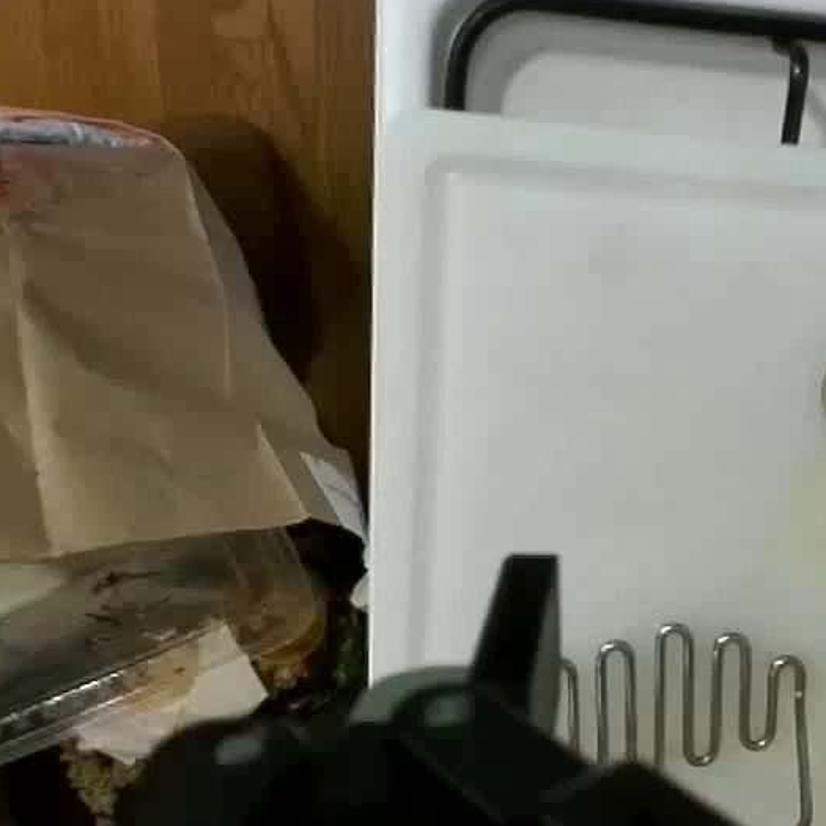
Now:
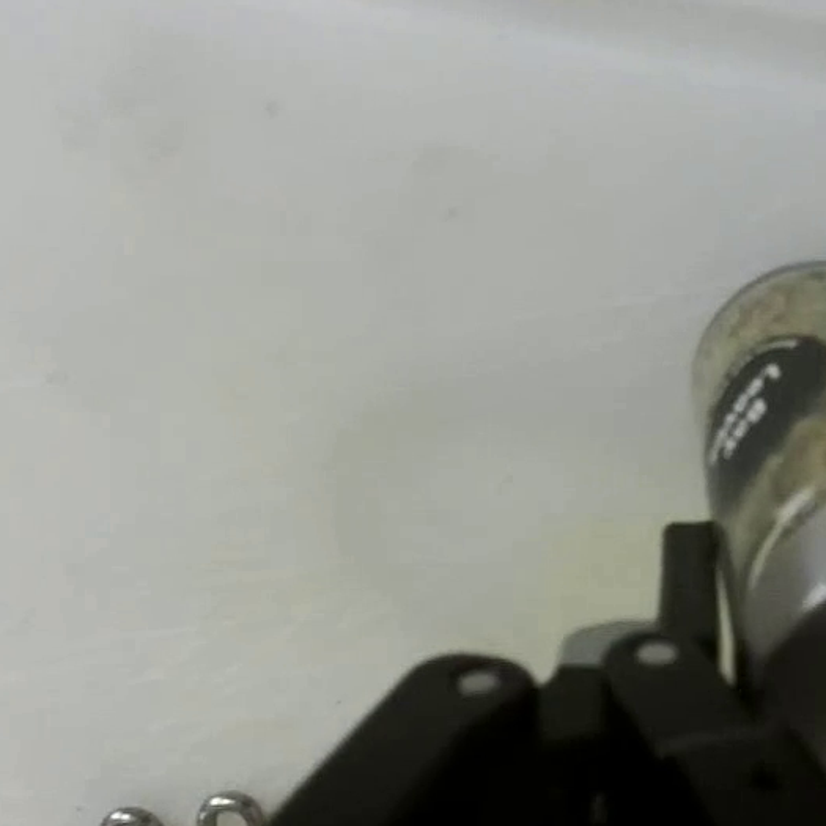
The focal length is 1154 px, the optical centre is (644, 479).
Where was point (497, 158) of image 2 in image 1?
[769, 275]
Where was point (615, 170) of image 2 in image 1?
[825, 275]
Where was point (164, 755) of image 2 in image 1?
[573, 624]
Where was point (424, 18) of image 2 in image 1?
[737, 213]
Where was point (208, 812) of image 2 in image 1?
[598, 656]
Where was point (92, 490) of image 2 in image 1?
[552, 467]
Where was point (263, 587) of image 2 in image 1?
[638, 513]
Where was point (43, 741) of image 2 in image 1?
hidden
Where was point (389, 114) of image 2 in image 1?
[719, 259]
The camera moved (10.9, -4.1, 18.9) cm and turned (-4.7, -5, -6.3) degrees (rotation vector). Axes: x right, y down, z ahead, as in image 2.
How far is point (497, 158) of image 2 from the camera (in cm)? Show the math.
Same point in image 1: (769, 275)
Lens distortion: small
Without the rotation = (769, 275) rotated by (4.7, 5, 6.3) degrees = (903, 193)
Shift in x = 903 − 497 = 406 px
Pixels from centre = 903 − 644 = 259 px
Depth = (focal length × move right − pixels from centre × move ahead) / shift = (1154 × 10.9 − 259 × 18.9) / 406 = (12578.6 − 4895.1) / 406 = 7683.5 / 406 = 18.9 cm
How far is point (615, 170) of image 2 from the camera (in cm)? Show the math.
Same point in image 1: (825, 275)
Lens distortion: small
Without the rotation = (825, 275) rotated by (4.7, 5, 6.3) degrees = (962, 199)
Shift in x = 962 − 615 = 347 px
Pixels from centre = 962 − 644 = 318 px
Depth = (focal length × move right − pixels from centre × move ahead) / shift = (1154 × 10.9 − 318 × 18.9) / 347 = (12578.6 − 6010.2) / 347 = 6568.4 / 347 = 18.9 cm
